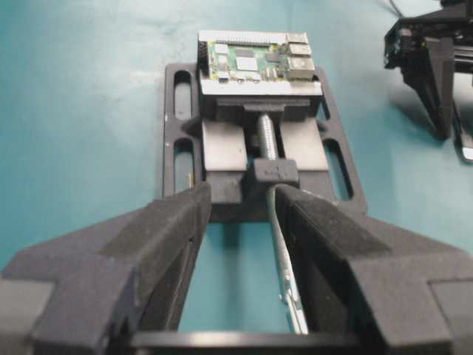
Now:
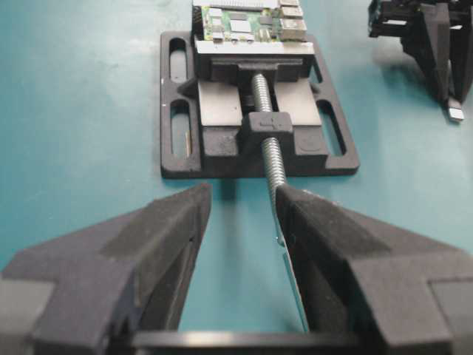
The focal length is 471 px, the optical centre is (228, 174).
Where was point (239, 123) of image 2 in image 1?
[244, 168]
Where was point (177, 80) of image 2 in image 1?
[181, 117]
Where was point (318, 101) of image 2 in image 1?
[325, 141]
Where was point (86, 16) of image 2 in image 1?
[90, 46]
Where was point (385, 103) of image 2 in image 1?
[394, 141]
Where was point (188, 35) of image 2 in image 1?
[193, 67]
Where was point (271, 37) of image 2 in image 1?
[278, 76]
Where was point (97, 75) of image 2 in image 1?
[100, 110]
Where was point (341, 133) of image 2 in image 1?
[348, 175]
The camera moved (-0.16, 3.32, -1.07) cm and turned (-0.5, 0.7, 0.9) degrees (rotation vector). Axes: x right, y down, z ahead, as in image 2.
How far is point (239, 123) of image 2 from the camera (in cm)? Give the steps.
Match in image 1: (244, 168)
Lens distortion: small
With the camera's turn undone = (244, 168) rotated by (0.5, -0.7, -0.9) degrees = (238, 164)
Shift in y = 164 − 123 = 41 px
Pixels from centre = 164 − 174 = -10 px
Depth = (focal length × move down − pixels from centre × move ahead) ÷ shift = (471 × 3.32 − (-10) × (-1.07)) ÷ 41 = (1563.72 − 10.7) ÷ 41 = 1553.02 ÷ 41 = 37.9 cm
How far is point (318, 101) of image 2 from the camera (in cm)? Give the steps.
Match in image 1: (325, 141)
Lens distortion: small
With the camera's turn undone = (325, 141) rotated by (0.5, -0.7, -0.9) degrees = (319, 135)
Shift in y = 135 − 101 = 34 px
Pixels from centre = 135 − 174 = -39 px
Depth = (focal length × move down − pixels from centre × move ahead) ÷ shift = (471 × 3.32 − (-39) × (-1.07)) ÷ 34 = (1563.72 − 41.73) ÷ 34 = 1521.99 ÷ 34 = 44.8 cm
